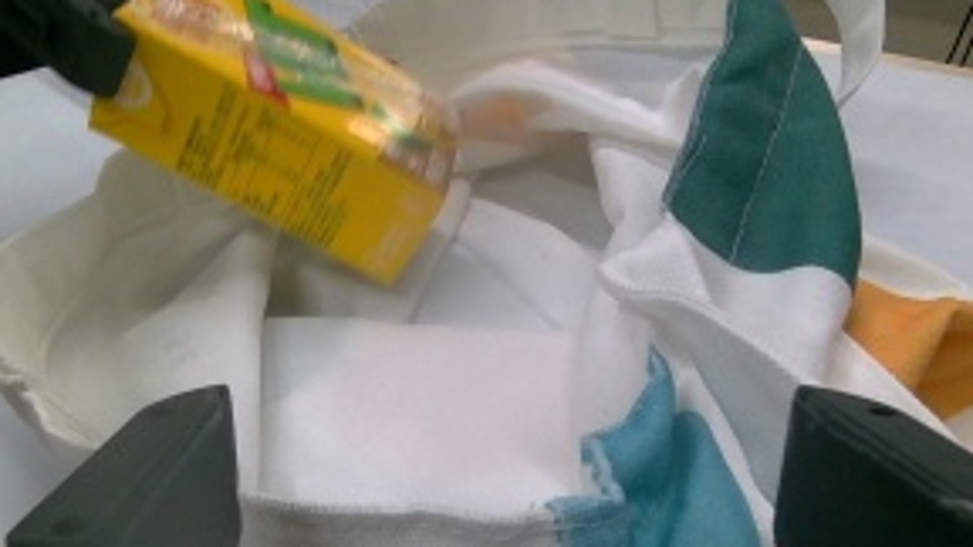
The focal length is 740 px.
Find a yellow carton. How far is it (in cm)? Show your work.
Pixel: (261, 102)
Edges: (137, 36), (441, 198)
Apparent span = √((441 - 137)² + (198 - 36)²) = 344 px
Actual span ≈ 10.3 cm
Depth = focal length × actual span / apparent span = 740 × 10.3 / 344 = 22.2 cm
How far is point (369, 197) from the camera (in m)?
0.24
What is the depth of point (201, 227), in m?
0.29
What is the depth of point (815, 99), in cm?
20.0
